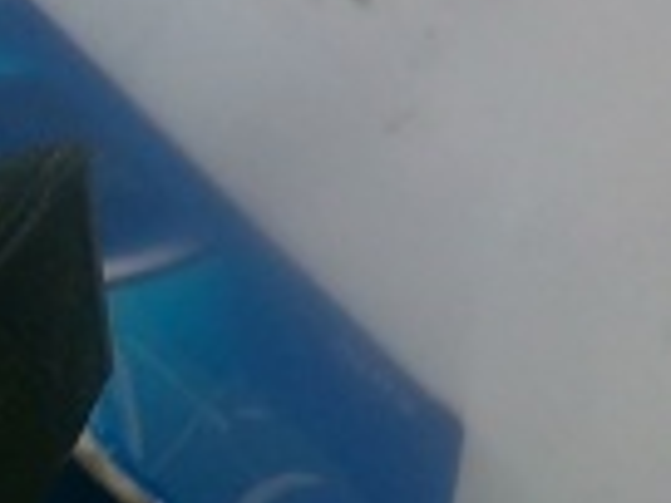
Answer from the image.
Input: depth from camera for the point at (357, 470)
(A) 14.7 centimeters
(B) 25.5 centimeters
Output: B
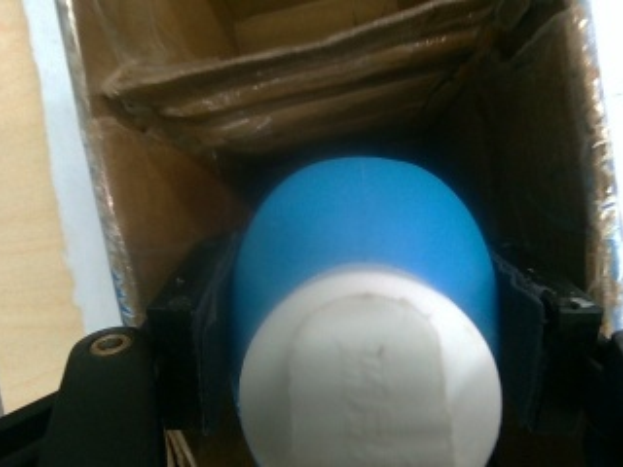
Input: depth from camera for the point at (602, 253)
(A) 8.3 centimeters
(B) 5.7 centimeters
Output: A
